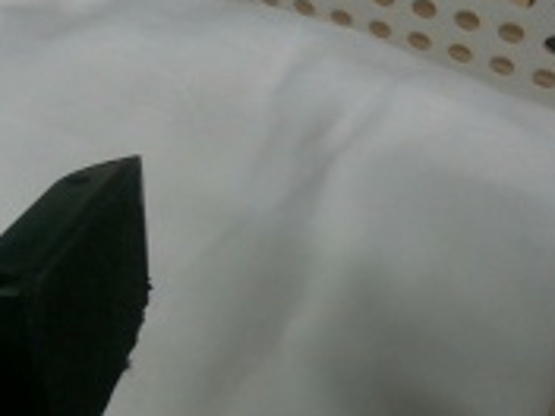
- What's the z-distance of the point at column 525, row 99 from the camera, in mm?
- approx. 234 millimetres
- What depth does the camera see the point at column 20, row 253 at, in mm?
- approx. 67 millimetres
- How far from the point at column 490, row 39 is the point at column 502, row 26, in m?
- approx. 0.006 metres
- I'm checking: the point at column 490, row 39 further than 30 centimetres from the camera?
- no
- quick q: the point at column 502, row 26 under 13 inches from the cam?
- yes
